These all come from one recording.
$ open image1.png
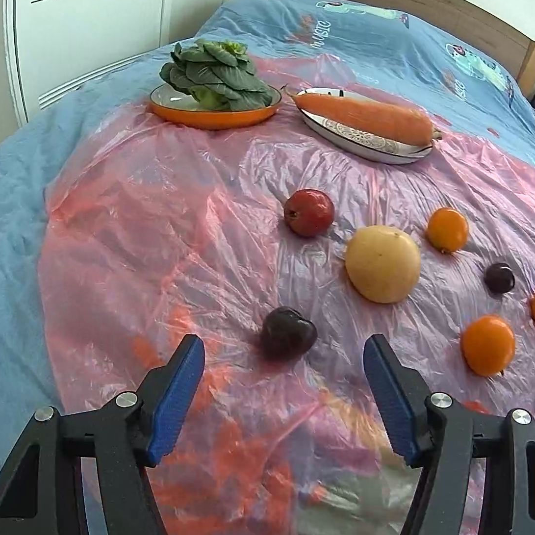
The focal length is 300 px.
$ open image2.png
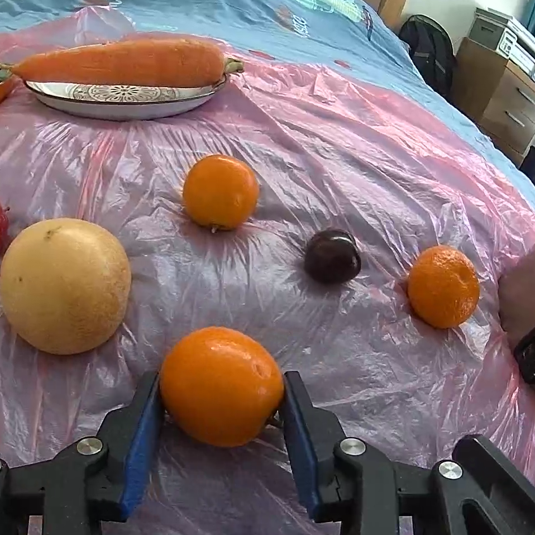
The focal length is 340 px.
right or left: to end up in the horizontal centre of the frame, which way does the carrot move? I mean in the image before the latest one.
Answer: Left
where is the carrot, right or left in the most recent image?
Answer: Left
